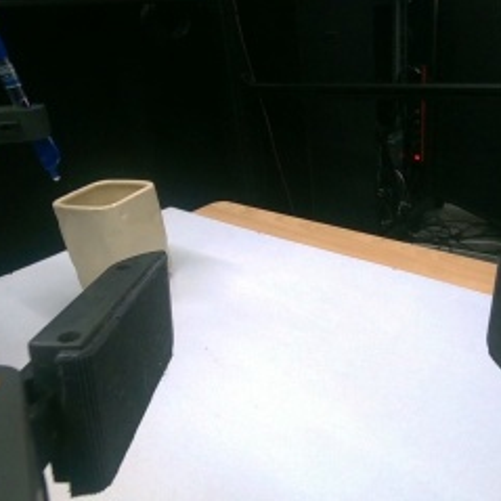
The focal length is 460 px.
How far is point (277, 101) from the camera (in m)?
1.521
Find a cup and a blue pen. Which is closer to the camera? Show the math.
Cup: pixel (107, 214), depth ≈ 43.2 cm
Blue pen: pixel (47, 149), depth ≈ 36.8 cm
Compare the depths: 36.8 < 43.2
Answer: blue pen
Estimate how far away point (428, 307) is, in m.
0.425
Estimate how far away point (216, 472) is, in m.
0.284
